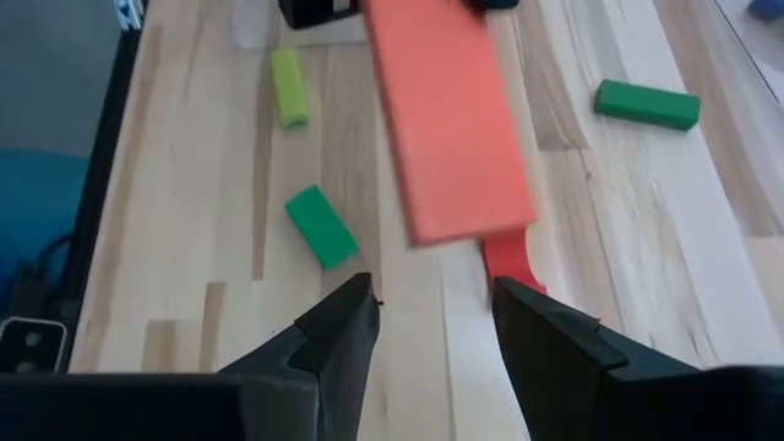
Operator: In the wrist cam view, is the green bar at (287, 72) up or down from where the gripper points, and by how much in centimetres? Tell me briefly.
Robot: 5.6 cm up relative to the gripper axis.
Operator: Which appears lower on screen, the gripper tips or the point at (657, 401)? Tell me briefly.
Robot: In the picture, the point at (657, 401) appears lower than the gripper tips.
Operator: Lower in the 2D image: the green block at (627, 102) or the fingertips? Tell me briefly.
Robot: In the 2D image, the fingertips appear lower than the green block at (627, 102).
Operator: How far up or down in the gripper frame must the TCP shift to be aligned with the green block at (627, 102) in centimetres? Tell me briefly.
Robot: Offset is 3.5 cm up.
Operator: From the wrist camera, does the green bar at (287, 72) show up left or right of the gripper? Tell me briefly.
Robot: Left, I think.
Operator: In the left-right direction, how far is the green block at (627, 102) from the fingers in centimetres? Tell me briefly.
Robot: About 17.0 cm to the right, I think.
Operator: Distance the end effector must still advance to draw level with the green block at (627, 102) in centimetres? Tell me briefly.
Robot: 23.0 cm from the fingertips.
